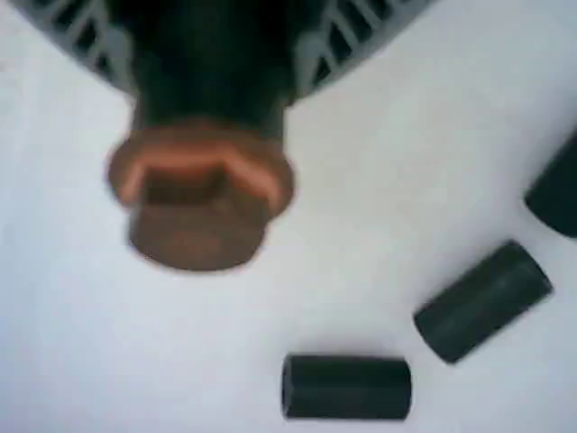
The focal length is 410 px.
The surface at (252,363) has a depth from the camera of 206 millimetres.
The surface at (441,368) is at a depth of 199 millimetres.
The surface at (114,363) appears at a camera distance of 211 millimetres.
distance from the surface at (252,363) to the surface at (145,372) is roughly 55 millimetres
From where the picture was taken, the surface at (145,372) is about 207 millimetres away.
